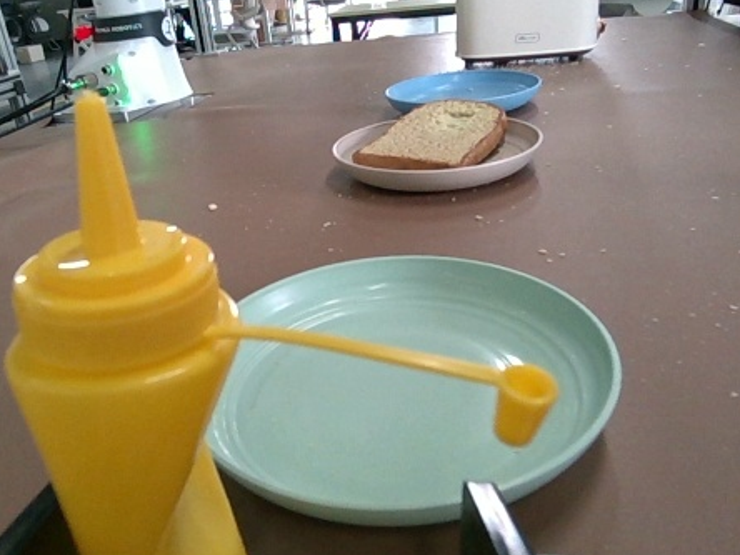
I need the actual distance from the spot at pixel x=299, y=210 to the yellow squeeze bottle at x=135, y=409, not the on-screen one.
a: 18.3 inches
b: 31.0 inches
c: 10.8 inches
a
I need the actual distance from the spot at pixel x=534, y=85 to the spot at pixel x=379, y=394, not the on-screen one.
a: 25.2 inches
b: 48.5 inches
a
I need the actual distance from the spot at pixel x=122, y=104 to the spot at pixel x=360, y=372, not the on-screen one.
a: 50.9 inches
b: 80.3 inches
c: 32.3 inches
c
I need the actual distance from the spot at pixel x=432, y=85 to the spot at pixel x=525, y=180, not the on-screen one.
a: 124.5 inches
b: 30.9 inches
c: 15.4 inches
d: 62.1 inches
c
